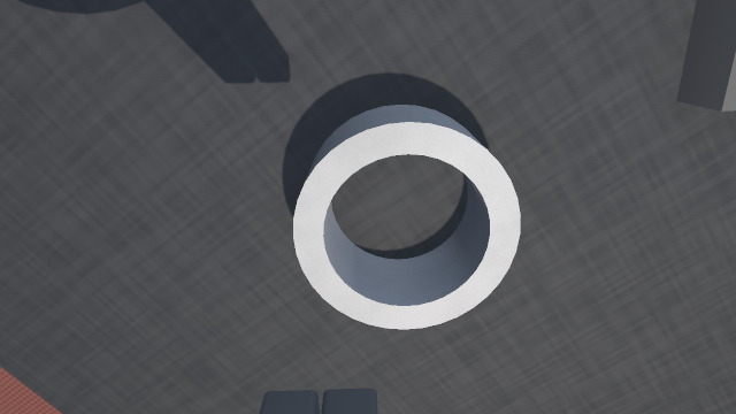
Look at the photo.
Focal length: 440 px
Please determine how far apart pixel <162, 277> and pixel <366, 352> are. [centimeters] 13.4 centimeters
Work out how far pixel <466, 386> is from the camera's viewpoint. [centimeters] 29.7 centimeters
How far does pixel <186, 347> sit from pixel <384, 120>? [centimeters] 19.9 centimeters
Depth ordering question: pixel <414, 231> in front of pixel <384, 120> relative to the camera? no
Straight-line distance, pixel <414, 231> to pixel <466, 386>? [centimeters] 12.0 centimeters
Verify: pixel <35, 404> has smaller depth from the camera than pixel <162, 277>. no
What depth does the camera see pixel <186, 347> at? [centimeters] 28.4 centimeters
